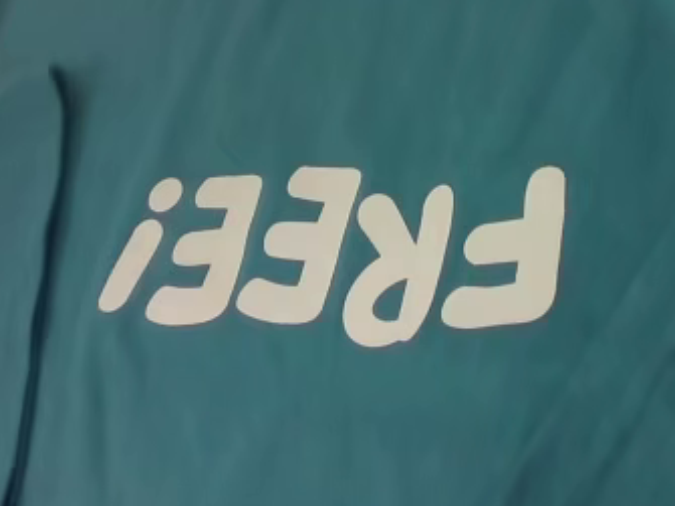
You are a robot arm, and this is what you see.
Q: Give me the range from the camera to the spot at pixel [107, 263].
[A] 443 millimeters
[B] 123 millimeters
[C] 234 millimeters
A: [A] 443 millimeters
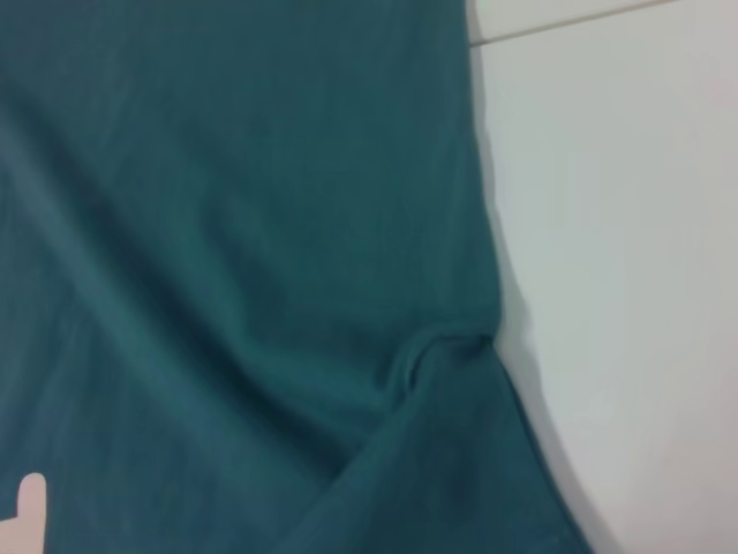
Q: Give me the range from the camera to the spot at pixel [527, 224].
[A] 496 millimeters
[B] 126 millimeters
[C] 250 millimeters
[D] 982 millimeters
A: [C] 250 millimeters
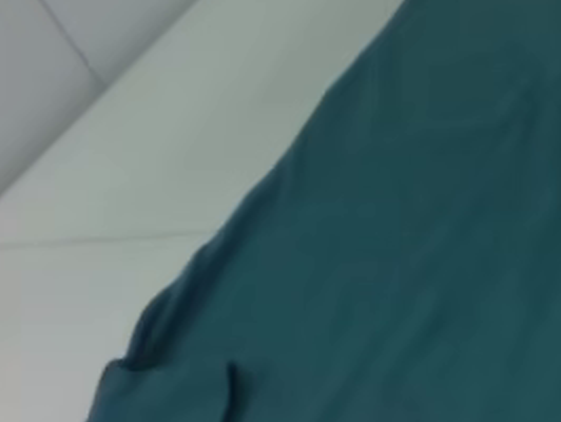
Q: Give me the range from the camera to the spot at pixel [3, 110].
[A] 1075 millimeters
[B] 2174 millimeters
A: [A] 1075 millimeters
